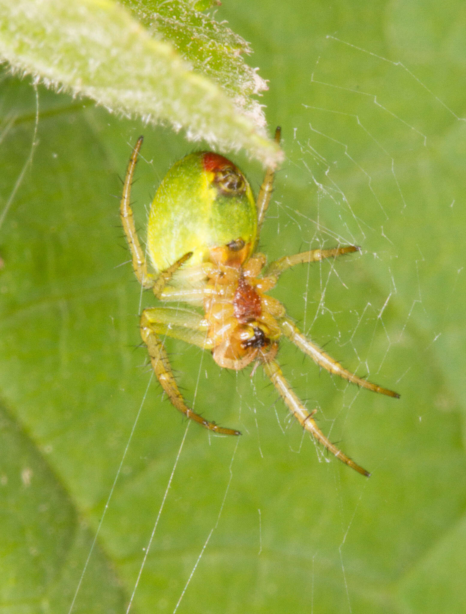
What is the real-world size of the cucumber green spider at [220, 280] at its longest? Tell me briefly.
=> Roughly 11 millimeters.
how wide the cucumber green spider at [220, 280] is? Tell me briefly.
=> 6 millimeters, roughly.
Find the distance between the cucumber green spider at [220, 280] and the camera. Tell me briefly.
=> Roughly 25 millimeters.
